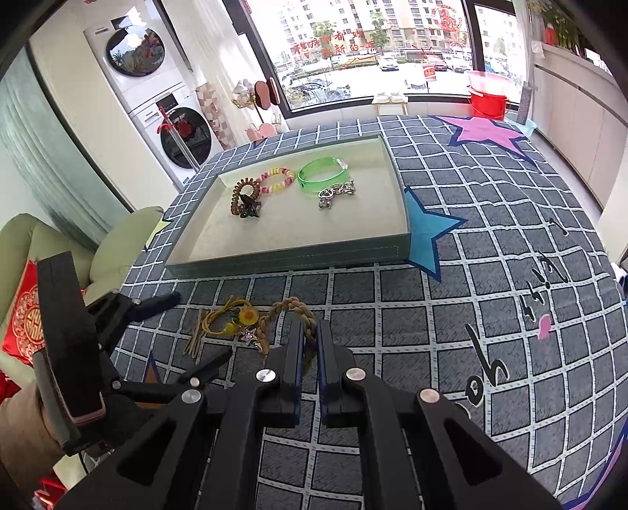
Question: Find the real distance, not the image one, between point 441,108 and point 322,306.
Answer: roughly 207.4 cm

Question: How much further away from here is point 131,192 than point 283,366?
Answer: roughly 75.4 cm

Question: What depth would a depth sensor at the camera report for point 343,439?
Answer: roughly 13.8 cm

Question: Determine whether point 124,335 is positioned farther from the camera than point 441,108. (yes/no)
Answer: no

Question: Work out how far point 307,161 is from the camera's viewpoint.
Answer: roughly 34.9 cm

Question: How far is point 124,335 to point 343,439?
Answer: roughly 32.3 cm

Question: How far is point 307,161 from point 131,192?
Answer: roughly 94.9 cm

